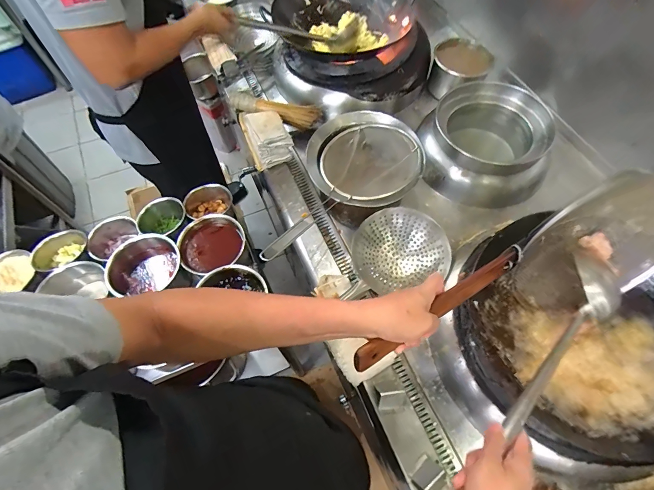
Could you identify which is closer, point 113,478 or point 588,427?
point 113,478

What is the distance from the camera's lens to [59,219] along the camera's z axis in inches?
58.99

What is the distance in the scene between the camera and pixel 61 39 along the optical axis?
0.683 m

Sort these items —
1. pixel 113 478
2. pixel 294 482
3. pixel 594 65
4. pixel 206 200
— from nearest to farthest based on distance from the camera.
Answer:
pixel 113 478 < pixel 294 482 < pixel 206 200 < pixel 594 65

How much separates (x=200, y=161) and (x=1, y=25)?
1.767 m

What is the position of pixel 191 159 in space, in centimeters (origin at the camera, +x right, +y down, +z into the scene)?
(-48.8, -30.7, 122.5)

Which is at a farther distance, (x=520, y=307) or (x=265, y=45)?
(x=265, y=45)

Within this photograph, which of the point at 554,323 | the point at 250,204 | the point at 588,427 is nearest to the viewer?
the point at 588,427

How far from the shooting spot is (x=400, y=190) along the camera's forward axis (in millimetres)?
797

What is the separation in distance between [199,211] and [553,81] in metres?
1.170

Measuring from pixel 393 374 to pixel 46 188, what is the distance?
1757 mm

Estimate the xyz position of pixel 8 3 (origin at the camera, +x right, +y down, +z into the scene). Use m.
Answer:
(-1.642, -1.245, 1.752)

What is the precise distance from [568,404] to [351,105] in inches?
36.15

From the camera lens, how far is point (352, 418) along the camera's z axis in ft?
4.352

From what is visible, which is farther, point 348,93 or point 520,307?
point 348,93

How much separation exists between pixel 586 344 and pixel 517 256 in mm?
244

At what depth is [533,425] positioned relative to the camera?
0.628 m

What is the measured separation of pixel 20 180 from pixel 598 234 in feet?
6.374

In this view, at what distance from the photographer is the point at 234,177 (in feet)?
6.128

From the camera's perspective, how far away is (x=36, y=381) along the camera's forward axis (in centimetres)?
19.5

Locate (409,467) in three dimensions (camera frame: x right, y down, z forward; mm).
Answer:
(151, 410, 625)

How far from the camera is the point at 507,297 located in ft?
2.198

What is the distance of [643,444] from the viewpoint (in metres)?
0.543
